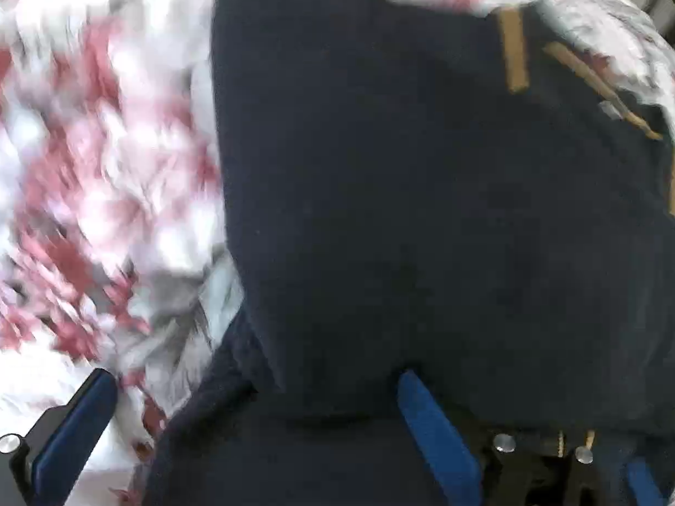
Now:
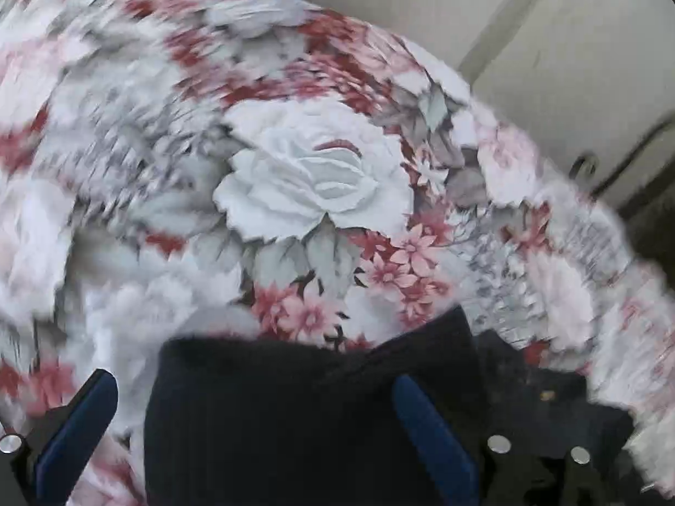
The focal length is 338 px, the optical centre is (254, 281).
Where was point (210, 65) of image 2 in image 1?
out of view
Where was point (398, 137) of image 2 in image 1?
out of view
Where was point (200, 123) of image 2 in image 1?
out of view
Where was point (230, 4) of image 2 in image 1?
out of view
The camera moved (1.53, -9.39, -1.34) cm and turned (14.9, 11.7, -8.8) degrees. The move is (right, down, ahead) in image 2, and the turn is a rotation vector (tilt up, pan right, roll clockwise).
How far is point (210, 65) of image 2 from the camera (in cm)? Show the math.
Match in image 1: out of view, so can't triangulate
Depth by eye ≈ 15.4 cm
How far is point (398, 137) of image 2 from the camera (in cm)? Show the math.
Match in image 1: out of view, so can't triangulate
Depth by eye ≈ 16.5 cm
